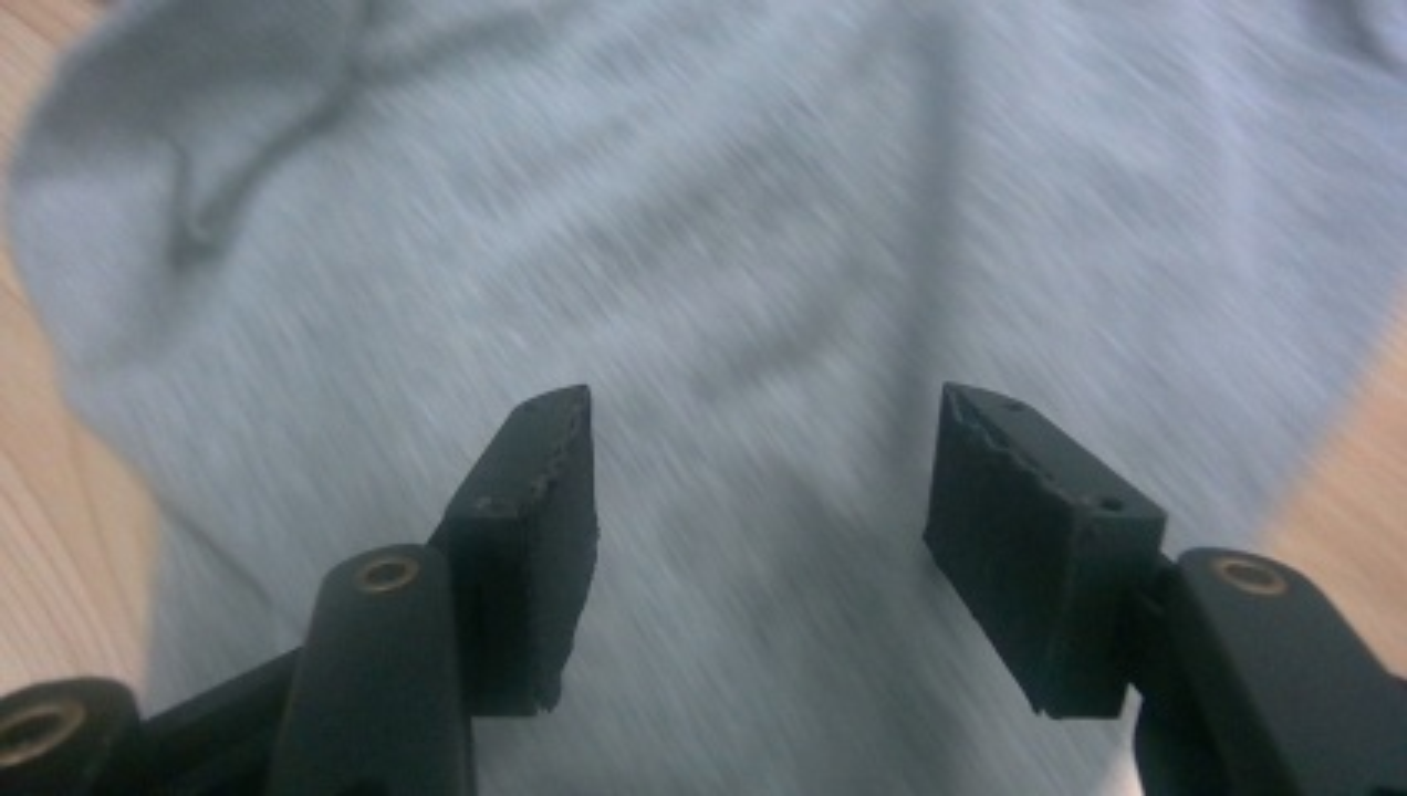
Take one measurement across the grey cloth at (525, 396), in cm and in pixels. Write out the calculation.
Actual size ~ 25.3 cm
Edge pixels: (68, 396), (1342, 396)
Apparent size = 1342 - 68 = 1274 px
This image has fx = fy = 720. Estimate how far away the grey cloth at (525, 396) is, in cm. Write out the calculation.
Distance from the camera = focal length * actual size / apparent size = 720 * 25.3 / 1274 = 14.3 cm
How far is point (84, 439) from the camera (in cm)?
14.6
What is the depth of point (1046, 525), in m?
0.07
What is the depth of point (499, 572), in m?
0.07
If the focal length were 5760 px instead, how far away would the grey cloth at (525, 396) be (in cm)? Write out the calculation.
Distance from the camera = focal length * actual size / apparent size = 5760 * 25.3 / 1274 = 114.4 cm
